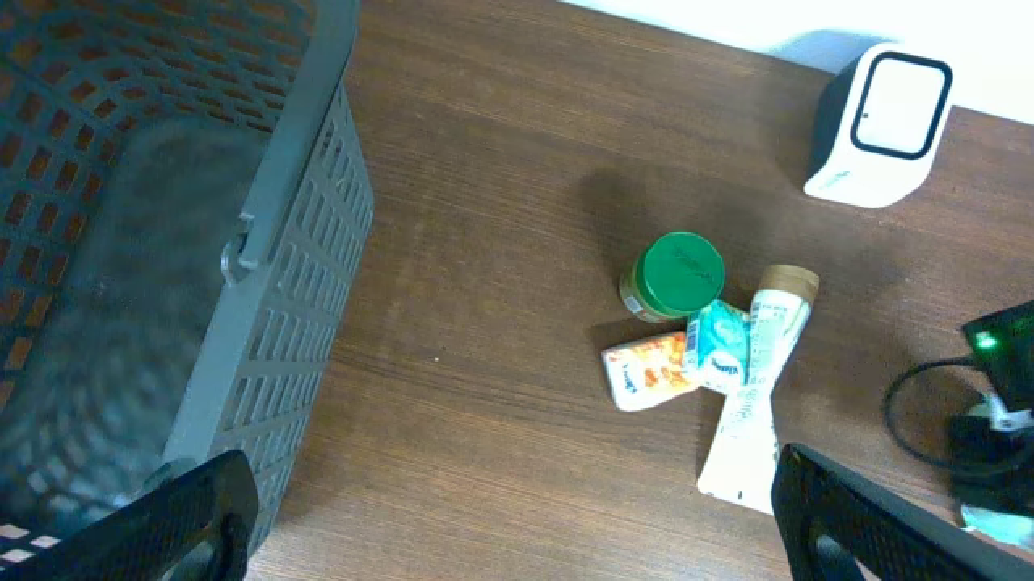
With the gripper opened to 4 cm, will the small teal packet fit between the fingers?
No.
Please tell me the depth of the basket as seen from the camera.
About 46.6 cm.
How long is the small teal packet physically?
About 7.8 cm.
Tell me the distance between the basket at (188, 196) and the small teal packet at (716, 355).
About 48.7 cm.
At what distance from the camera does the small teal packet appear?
About 45.1 cm.
